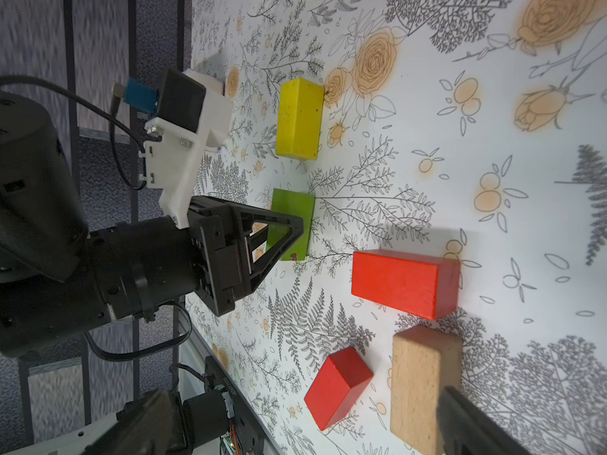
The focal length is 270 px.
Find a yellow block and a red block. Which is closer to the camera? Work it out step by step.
Yellow block: pixel (300, 113), depth ≈ 23.9 cm
Red block: pixel (411, 282), depth ≈ 15.7 cm
Depths: 15.7 < 23.9
Answer: red block
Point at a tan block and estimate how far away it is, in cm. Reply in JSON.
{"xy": [428, 352], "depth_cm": 15.1}
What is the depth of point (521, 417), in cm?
14.2
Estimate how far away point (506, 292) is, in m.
0.146
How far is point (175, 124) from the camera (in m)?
0.170
